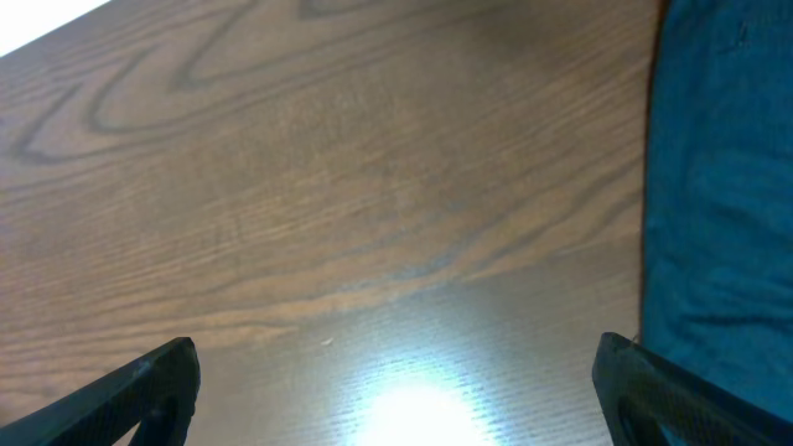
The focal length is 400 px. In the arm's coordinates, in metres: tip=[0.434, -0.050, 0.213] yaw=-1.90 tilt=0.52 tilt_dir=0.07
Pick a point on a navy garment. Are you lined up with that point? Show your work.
Navy garment: pixel (716, 314)
Going straight down, the gripper lands at: (456, 279)
Gap right in the picture ≈ 0.171 m
Gap up in the picture ≈ -0.018 m
Picture right, in the arm's axes = (cos(yaw), sin(yaw)) = (cos(-1.90), sin(-1.90)) = (-0.323, -0.946)
Picture up, in the arm's axes = (-sin(yaw), cos(yaw)) = (0.946, -0.323)
Move = gap right × picture right + gap up × picture up = 0.171 × (-0.323, -0.946) + (-0.018) × (0.946, -0.323) = (-0.072, -0.156) m
New position = tip + move = (0.434, -0.050) + (-0.072, -0.156) = (0.362, -0.206) m
Length of the move = √((-0.072)² + (-0.156)²) = 0.172 m
Lined up (within 0.02 m)? 0.172 ≥ 0.02, so no
